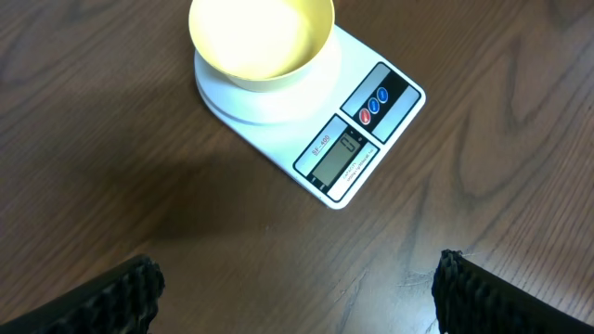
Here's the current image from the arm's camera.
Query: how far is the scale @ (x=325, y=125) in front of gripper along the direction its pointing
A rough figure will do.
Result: 0.20 m in the pointing direction.
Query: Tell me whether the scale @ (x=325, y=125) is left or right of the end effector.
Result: Right for the scale @ (x=325, y=125).
